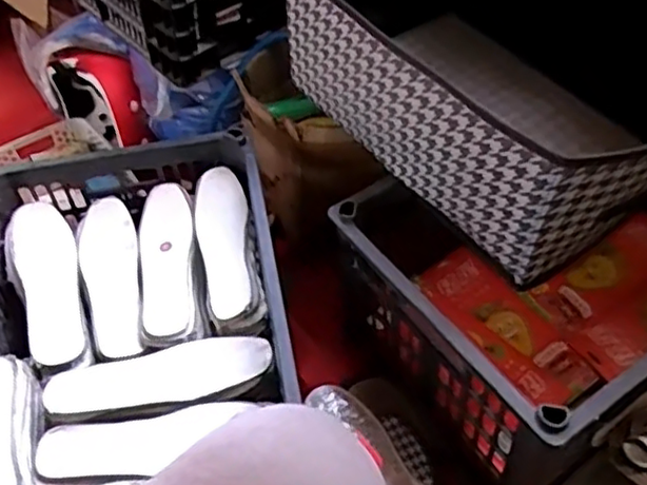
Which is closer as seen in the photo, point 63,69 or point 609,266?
point 609,266

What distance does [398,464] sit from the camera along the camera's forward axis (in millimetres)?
801

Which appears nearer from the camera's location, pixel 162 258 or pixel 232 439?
pixel 232 439

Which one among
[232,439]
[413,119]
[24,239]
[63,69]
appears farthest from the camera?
[63,69]

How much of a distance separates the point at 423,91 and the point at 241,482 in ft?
1.344

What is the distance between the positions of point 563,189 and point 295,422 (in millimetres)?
326

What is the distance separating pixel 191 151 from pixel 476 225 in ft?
1.252

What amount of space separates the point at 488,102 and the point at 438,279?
0.809 feet

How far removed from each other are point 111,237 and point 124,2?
36.5cm

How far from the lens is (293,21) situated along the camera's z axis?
76.6cm

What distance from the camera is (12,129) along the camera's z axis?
1.331 metres

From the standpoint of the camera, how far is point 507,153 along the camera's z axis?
587 mm

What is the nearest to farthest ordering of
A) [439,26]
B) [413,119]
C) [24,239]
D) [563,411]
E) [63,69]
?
[563,411] → [413,119] → [24,239] → [439,26] → [63,69]

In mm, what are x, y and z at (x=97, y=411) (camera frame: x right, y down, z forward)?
(-229, 170, 699)

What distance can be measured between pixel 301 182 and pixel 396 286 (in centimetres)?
27.7

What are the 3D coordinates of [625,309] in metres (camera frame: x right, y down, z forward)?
(0.386, 0.085, 0.875)

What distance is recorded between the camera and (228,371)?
0.709 metres

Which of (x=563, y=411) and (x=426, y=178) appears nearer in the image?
(x=563, y=411)

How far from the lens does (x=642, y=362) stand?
620mm

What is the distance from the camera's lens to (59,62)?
116.0 cm

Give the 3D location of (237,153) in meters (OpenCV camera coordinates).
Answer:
(-0.109, -0.114, 0.856)

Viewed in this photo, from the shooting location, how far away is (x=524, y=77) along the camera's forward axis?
2.921ft

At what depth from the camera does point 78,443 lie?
2.283 ft
